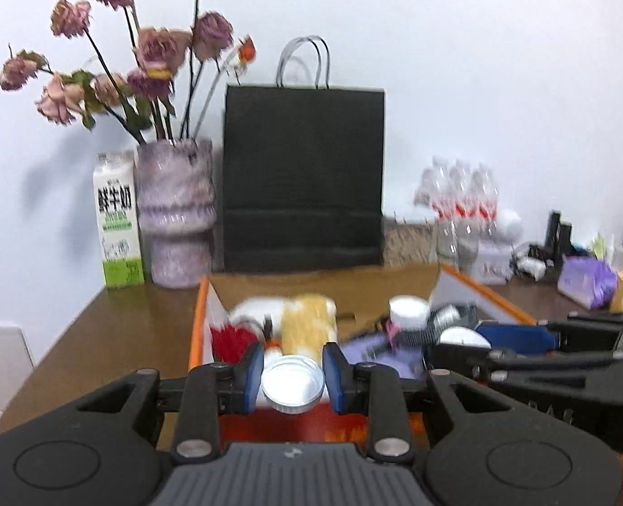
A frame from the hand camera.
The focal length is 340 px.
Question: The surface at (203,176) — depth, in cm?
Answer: 50.5cm.

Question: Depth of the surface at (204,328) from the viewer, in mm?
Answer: 287mm.

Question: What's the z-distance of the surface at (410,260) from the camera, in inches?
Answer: 23.2in.

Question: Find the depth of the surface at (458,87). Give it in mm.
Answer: 618mm.

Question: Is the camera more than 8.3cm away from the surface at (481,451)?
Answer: No.

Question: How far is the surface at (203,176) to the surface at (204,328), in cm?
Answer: 29.7cm.

